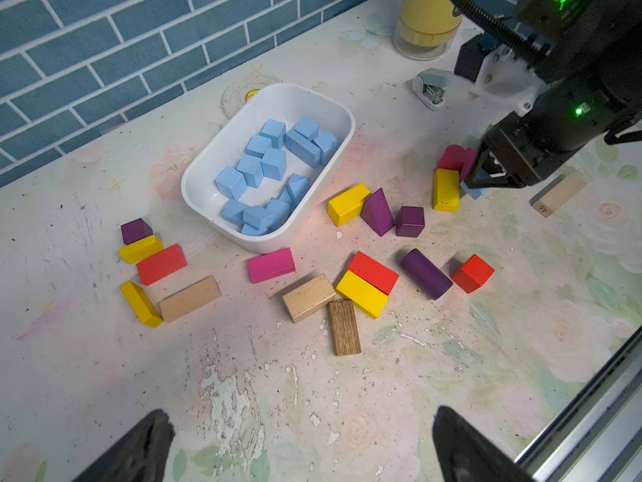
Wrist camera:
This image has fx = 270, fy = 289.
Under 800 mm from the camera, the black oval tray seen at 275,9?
The camera can't see the black oval tray from here.
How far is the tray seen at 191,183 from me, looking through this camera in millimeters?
Around 353 mm.
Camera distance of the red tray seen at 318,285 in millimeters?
I don't see any red tray in this image.
